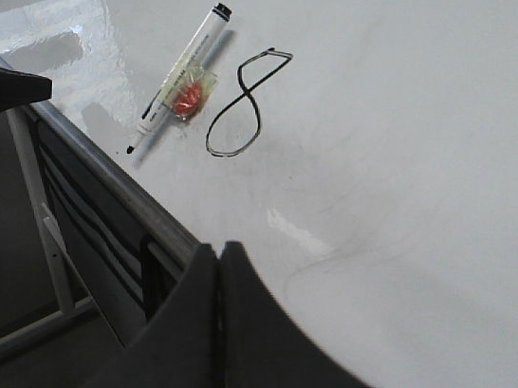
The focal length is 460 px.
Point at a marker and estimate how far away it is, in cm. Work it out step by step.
Location: (212, 25)
Edge pixels: (129, 153), (225, 6)
Apparent span = √((225 - 129)² + (153 - 6)²) = 176 px
Real span ≈ 13.7 cm
Depth = focal length · real span / apparent span = 460 · 13.7 / 176 = 35.8 cm
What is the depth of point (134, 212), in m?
0.36
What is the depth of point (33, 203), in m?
1.10
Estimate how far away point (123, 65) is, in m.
0.47
